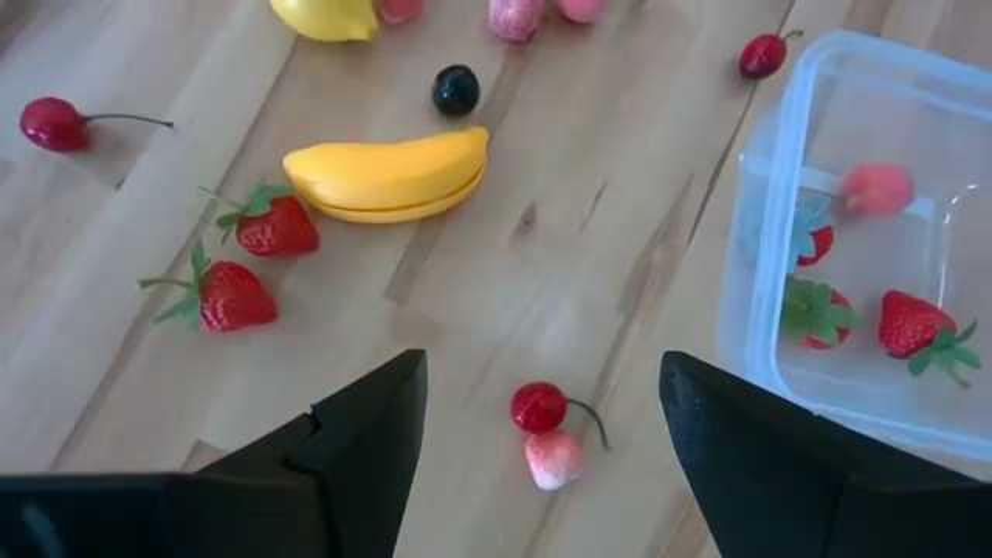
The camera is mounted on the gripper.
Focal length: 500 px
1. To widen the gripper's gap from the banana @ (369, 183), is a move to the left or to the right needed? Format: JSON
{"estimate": "right"}
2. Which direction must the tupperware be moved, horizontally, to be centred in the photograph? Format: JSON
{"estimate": "left"}
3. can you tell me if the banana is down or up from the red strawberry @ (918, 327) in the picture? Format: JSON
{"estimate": "up"}
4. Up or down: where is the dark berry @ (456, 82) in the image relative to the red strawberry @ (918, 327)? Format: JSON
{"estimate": "up"}
